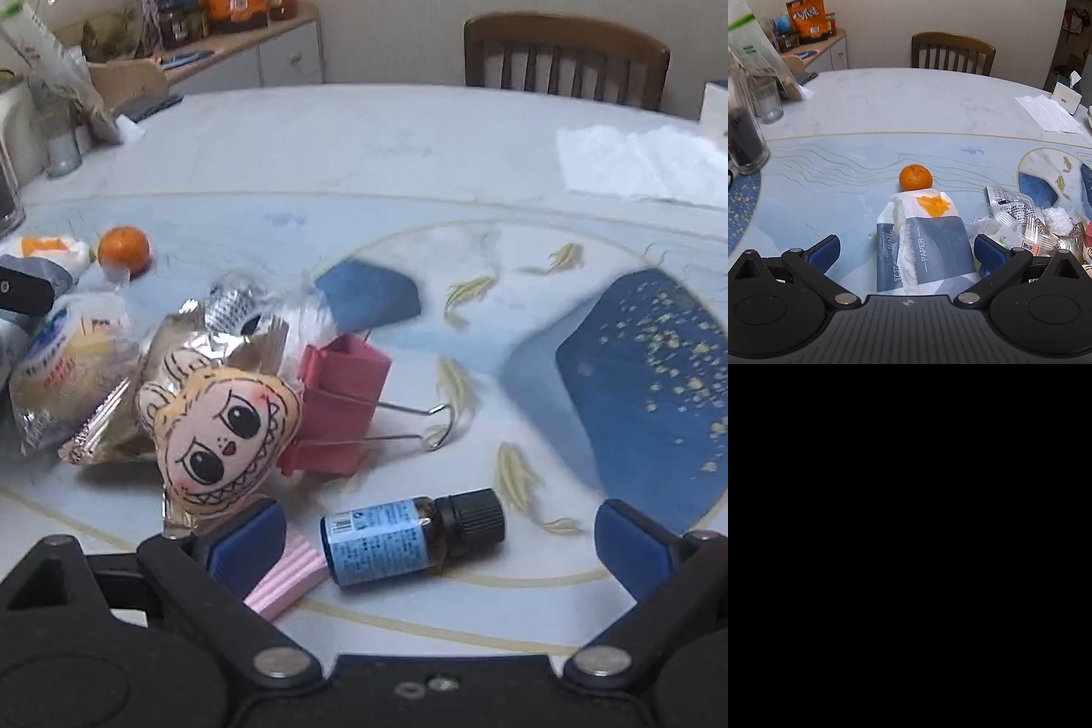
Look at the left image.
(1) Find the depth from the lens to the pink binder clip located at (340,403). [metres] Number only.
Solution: 0.195
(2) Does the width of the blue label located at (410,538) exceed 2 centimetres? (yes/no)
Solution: Yes.
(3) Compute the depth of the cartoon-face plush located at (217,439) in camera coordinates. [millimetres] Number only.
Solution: 158
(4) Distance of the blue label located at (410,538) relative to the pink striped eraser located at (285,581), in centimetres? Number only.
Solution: 4.9
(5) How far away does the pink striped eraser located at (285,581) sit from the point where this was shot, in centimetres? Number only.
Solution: 17.6
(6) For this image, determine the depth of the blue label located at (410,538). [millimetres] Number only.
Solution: 171
